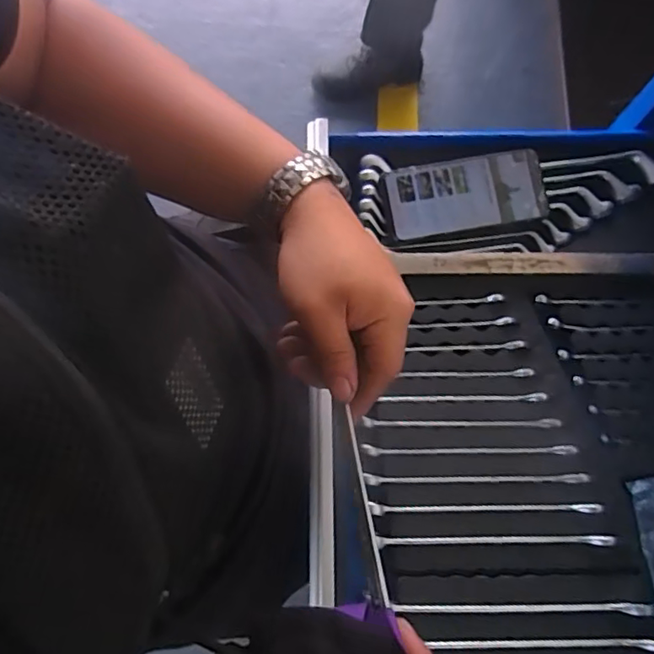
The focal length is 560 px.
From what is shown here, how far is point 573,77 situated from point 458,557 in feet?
3.112

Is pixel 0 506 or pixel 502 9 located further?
pixel 502 9

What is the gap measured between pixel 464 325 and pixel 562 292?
4.09 inches

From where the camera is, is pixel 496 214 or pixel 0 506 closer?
pixel 0 506

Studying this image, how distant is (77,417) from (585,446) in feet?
1.573

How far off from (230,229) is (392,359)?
26.4cm

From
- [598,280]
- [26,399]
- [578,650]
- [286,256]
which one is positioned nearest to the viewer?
[26,399]

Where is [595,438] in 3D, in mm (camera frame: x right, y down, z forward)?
(252, 105, 529)

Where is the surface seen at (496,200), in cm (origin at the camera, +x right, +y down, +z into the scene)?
(17.2, -12.9, 57.0)

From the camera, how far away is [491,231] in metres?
0.571

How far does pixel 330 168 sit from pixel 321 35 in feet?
4.483

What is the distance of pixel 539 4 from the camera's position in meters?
1.572

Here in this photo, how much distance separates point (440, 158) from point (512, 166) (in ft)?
0.246

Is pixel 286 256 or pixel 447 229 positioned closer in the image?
pixel 286 256

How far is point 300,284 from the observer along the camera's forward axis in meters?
0.328

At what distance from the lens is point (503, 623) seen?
1.627ft

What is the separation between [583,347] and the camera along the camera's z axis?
0.554 meters

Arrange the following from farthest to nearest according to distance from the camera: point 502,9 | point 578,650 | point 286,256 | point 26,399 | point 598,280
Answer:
point 502,9, point 598,280, point 578,650, point 286,256, point 26,399

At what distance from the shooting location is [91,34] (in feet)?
1.184

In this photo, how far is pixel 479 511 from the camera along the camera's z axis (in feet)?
1.707

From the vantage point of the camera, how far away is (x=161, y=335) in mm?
236

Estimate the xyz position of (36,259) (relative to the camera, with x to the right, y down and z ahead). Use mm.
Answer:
(-93, -21, 180)

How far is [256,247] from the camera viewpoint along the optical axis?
1.768ft
